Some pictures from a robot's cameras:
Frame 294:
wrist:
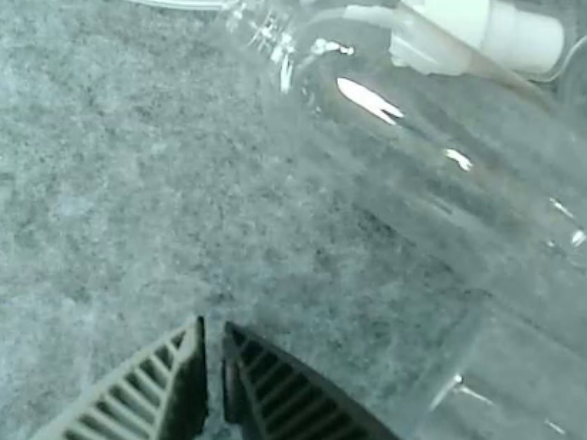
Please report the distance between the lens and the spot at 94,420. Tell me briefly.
9.9 cm, roughly.
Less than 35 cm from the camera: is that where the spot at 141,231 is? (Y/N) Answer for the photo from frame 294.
Y
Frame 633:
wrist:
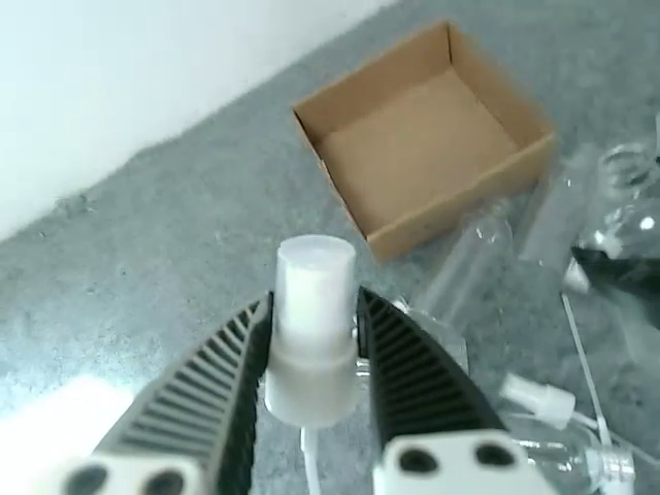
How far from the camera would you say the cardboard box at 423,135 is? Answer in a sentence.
I'd estimate 44.0 cm.
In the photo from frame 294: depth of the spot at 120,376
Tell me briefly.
Maybe 11.1 cm.
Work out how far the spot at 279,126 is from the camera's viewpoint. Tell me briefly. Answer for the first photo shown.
Approximately 16.4 cm.
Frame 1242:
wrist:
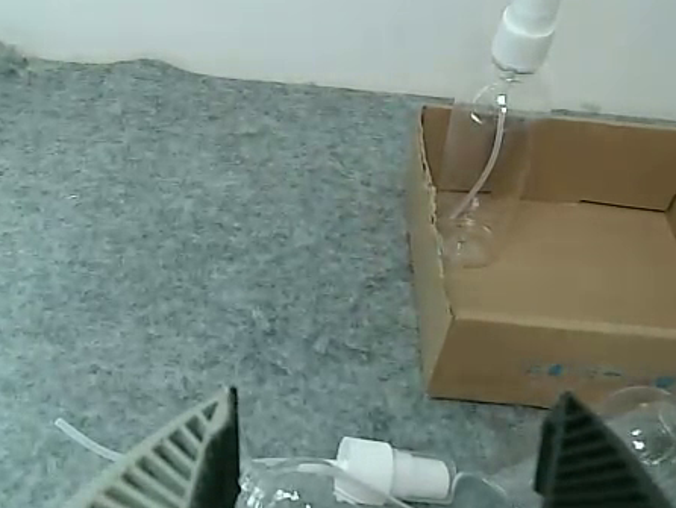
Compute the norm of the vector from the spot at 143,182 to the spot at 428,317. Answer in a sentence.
That's roughly 17.9 cm.
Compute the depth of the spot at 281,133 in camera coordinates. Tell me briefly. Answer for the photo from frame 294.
Roughly 16.4 cm.
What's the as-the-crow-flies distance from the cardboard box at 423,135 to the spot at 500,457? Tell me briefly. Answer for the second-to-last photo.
Around 39.6 cm, point to point.
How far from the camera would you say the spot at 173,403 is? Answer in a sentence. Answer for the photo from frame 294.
The depth is 10.5 cm.
